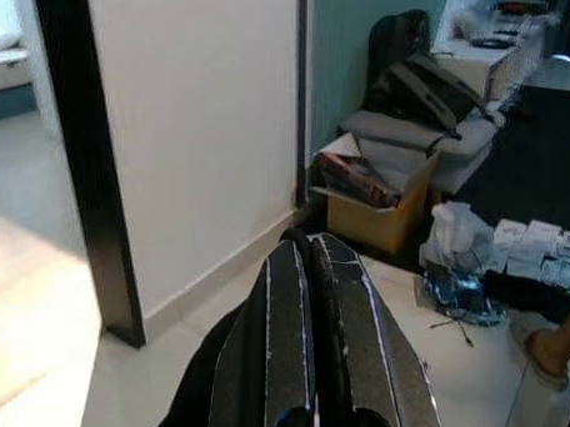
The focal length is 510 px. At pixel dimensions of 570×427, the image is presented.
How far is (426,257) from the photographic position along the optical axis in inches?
63.89

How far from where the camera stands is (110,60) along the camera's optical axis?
0.989 m

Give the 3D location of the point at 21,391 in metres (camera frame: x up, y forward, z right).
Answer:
(-0.440, 1.242, -0.651)

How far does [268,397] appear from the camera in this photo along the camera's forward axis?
2.67 inches

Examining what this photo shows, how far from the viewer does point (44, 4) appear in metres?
0.969

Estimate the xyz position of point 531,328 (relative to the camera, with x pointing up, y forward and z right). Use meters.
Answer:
(-0.309, 1.387, 0.659)

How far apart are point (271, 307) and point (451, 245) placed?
156.2 cm

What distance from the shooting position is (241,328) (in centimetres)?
8.1

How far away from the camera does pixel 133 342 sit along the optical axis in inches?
51.45

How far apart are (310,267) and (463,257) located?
1.569 metres

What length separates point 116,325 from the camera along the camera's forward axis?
1.285 meters

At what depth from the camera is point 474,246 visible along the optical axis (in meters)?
1.577

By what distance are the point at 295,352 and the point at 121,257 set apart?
1.140 meters

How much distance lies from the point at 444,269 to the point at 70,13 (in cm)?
123.2

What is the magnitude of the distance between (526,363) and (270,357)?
1449 millimetres

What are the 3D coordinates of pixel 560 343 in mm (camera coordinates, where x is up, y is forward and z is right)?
(-312, 1243, 658)

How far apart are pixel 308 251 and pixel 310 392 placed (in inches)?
1.27

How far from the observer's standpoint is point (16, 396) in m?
1.226
